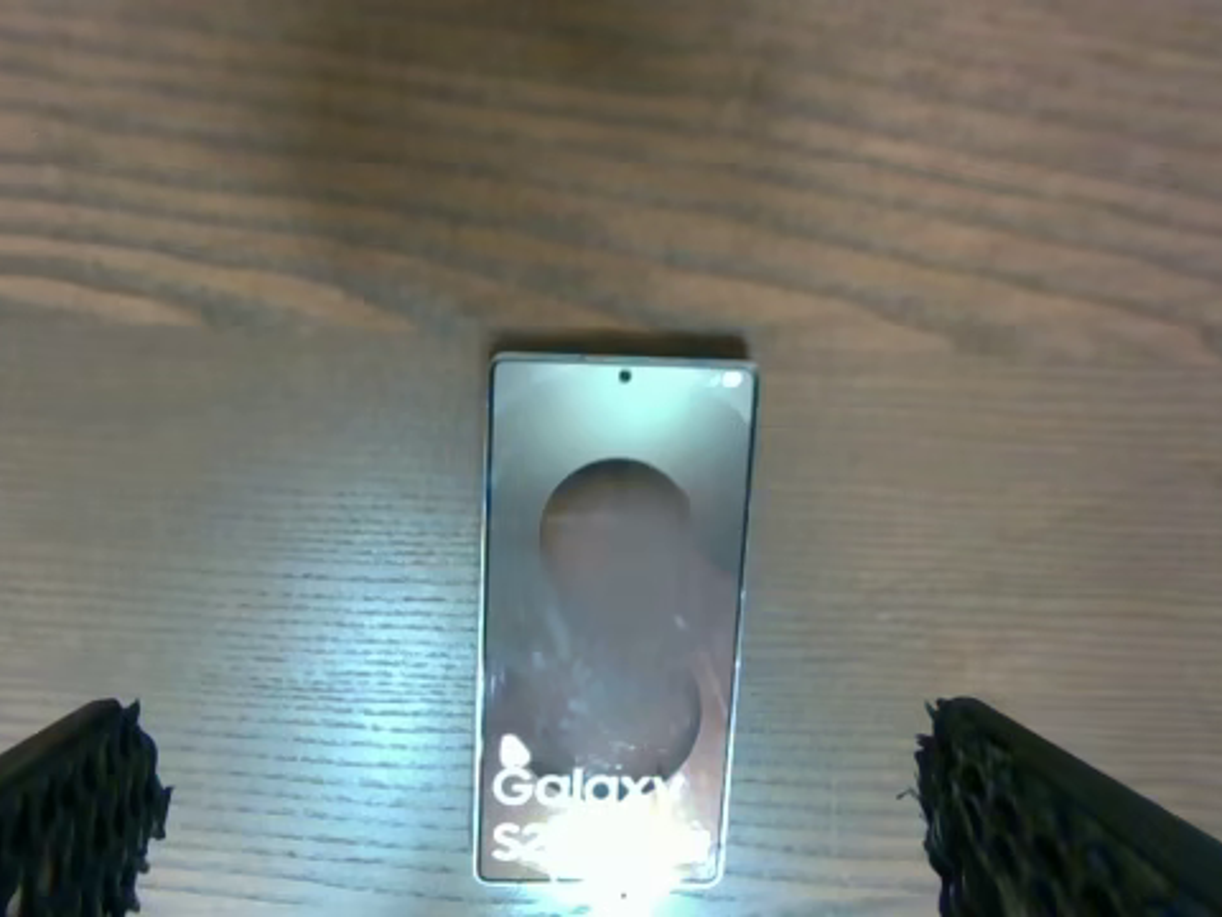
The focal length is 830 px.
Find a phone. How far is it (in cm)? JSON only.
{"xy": [619, 431], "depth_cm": 23.3}
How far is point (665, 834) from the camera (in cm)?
25.4
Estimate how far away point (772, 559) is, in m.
0.253
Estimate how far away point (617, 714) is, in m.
0.247
